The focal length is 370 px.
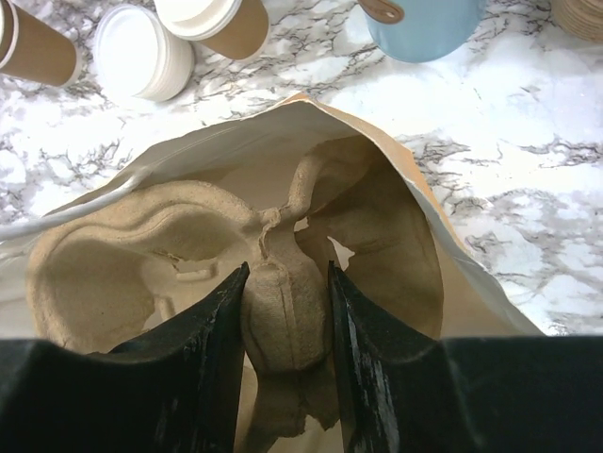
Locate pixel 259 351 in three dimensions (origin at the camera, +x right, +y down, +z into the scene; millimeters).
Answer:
(-15, 41, 122)

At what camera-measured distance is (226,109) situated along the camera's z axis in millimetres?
416

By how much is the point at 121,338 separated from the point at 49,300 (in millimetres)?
32

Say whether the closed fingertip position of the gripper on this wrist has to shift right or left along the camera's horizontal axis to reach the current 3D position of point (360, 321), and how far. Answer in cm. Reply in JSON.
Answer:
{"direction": "right", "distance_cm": 2.0}

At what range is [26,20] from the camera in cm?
42.0

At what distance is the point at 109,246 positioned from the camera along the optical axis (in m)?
0.15

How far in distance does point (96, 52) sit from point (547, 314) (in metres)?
0.53

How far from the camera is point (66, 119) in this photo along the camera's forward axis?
0.50m

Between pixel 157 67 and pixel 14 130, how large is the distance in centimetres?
31.5

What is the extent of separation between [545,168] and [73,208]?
33.9 cm

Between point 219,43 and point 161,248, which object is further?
point 219,43

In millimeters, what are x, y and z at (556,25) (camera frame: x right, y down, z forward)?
(211, -169, 305)

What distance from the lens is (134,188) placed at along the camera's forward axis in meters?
0.13

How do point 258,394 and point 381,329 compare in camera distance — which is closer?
point 381,329

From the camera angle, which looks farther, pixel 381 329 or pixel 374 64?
pixel 374 64

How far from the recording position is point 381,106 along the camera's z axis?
0.36 m

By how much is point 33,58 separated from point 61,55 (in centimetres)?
3.7

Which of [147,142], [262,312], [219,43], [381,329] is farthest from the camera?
[147,142]

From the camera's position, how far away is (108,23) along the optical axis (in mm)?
399

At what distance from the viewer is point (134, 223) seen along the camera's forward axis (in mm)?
133

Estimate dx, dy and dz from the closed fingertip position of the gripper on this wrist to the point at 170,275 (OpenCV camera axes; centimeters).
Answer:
(-5.4, 0.1, 1.8)

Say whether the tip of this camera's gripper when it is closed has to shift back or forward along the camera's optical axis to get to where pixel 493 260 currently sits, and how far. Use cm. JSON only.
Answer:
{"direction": "forward", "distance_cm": 17.3}

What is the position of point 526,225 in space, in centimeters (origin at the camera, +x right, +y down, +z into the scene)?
(19.0, -0.3, 31.3)

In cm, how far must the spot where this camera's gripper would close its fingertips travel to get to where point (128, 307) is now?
7.4

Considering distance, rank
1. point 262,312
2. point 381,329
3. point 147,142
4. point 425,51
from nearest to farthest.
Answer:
point 381,329 → point 262,312 → point 425,51 → point 147,142

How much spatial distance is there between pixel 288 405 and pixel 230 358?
1.36 inches

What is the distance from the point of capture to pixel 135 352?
0.232 feet
